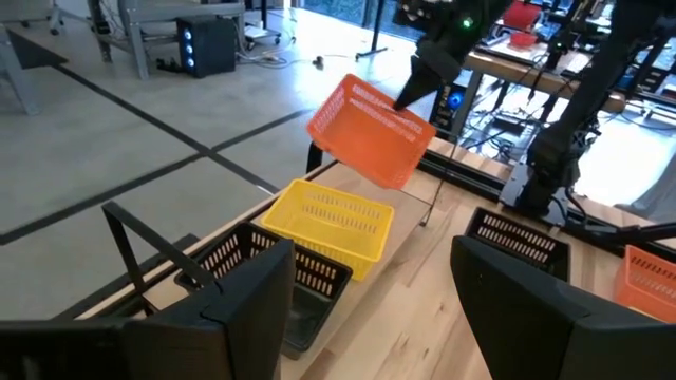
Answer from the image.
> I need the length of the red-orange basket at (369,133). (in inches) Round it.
6 inches
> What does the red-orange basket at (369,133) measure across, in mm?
111 millimeters
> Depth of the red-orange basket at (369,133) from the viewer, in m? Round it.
0.50 meters
